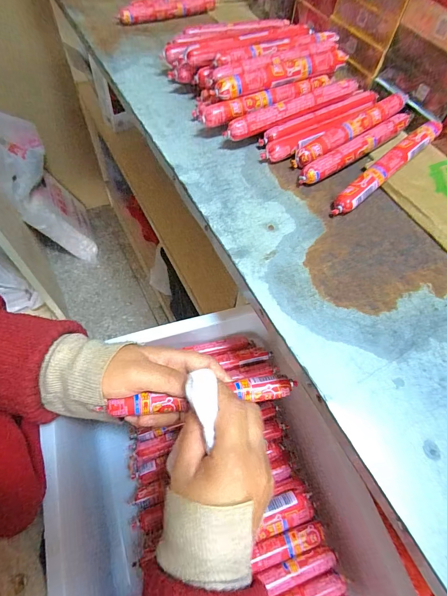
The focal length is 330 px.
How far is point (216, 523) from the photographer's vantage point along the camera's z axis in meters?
0.200

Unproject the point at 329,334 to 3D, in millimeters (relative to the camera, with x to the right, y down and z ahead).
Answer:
(78, 26, 238)

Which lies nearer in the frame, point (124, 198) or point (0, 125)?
point (0, 125)

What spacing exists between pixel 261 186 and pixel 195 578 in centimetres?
30.7

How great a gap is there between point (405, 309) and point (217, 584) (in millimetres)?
226

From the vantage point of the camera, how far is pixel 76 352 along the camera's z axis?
0.881ft

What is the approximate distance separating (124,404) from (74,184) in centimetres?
130.9

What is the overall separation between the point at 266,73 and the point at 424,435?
1.153 ft

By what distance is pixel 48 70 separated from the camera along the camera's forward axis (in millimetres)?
937

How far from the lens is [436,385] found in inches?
8.76

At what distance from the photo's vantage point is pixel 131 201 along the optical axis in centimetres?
115.3

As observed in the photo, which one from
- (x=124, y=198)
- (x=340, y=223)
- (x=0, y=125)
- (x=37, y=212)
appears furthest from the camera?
(x=124, y=198)

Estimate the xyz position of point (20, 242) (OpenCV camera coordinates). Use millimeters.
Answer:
(-648, -177, 1040)

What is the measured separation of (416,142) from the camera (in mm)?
319

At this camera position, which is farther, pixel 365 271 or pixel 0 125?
pixel 0 125

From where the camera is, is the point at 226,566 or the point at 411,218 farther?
the point at 411,218

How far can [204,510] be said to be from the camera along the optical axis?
0.200m

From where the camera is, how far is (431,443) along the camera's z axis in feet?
0.664

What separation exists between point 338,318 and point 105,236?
1242 mm

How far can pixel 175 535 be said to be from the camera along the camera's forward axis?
0.672 feet

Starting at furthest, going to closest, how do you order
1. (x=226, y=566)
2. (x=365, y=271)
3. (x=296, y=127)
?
(x=296, y=127) > (x=365, y=271) > (x=226, y=566)

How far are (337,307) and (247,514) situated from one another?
155 mm

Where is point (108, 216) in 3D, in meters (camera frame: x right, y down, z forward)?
(-0.462, -0.328, 1.315)
